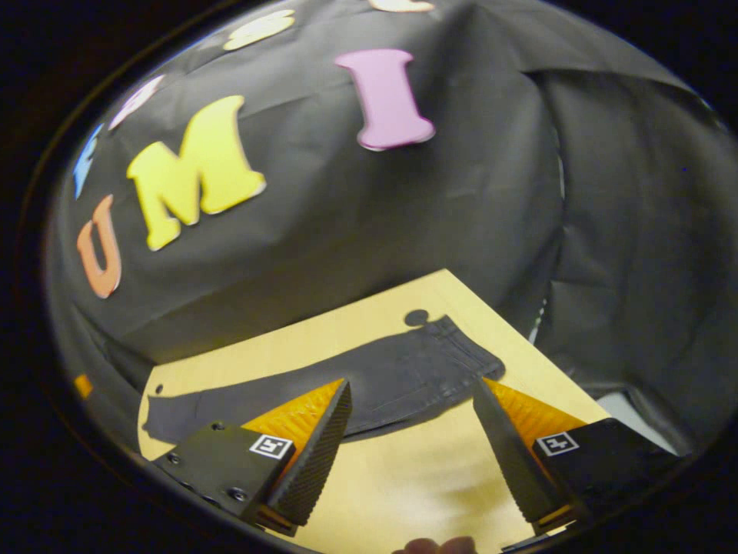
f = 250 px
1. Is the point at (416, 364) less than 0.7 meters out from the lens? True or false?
true
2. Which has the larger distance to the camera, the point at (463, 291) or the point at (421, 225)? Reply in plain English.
Between the point at (463, 291) and the point at (421, 225), the greater distance from the camera belongs to the point at (421, 225).
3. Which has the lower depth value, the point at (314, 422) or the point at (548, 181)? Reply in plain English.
Of the point at (314, 422) and the point at (548, 181), nearest the camera position is the point at (314, 422).
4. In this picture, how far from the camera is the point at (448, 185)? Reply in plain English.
By my estimate, the point at (448, 185) is 0.511 meters from the camera.
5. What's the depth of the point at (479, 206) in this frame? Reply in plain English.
The image puts the point at (479, 206) at a depth of 0.540 meters.
